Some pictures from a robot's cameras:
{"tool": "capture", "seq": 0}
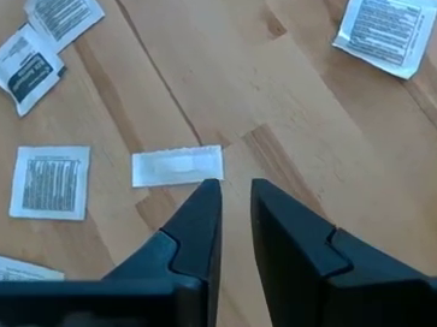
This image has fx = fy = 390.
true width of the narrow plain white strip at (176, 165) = 23 mm
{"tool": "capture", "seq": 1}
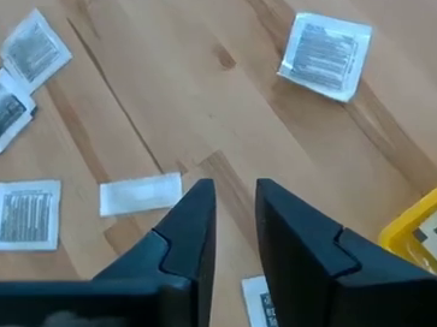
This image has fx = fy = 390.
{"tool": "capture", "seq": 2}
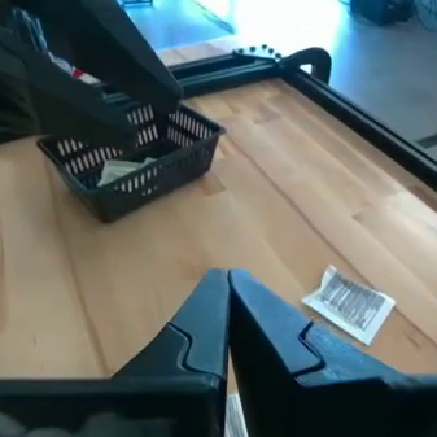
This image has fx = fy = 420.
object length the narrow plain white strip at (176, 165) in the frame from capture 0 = 61 mm
